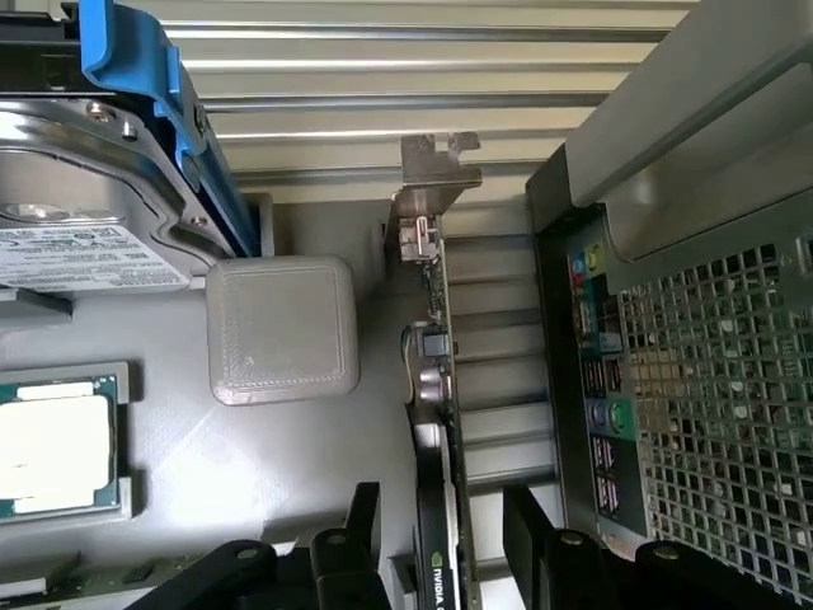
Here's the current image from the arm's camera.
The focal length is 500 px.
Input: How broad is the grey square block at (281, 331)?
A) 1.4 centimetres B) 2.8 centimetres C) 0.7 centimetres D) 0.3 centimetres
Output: B) 2.8 centimetres
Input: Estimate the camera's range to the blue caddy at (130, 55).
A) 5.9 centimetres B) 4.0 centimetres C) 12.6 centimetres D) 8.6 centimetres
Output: D) 8.6 centimetres
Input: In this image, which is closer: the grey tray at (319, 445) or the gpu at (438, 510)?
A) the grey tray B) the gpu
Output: B) the gpu
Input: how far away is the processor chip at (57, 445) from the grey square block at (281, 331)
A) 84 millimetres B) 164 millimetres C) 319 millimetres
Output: B) 164 millimetres
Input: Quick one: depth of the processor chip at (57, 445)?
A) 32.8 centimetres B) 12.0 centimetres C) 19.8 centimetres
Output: C) 19.8 centimetres
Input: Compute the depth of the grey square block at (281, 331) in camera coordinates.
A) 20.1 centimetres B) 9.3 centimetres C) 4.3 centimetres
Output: B) 9.3 centimetres
